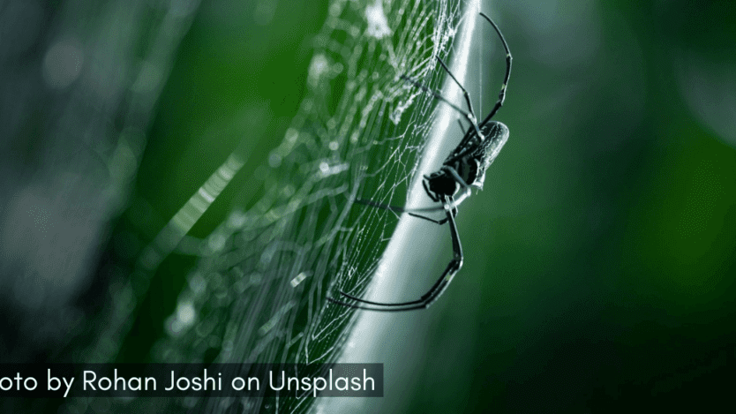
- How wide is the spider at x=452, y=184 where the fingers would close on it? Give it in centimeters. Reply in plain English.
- Probably around 4.6 centimetres.
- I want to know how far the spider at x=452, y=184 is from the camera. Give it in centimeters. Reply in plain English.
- Approximately 18.8 centimetres.
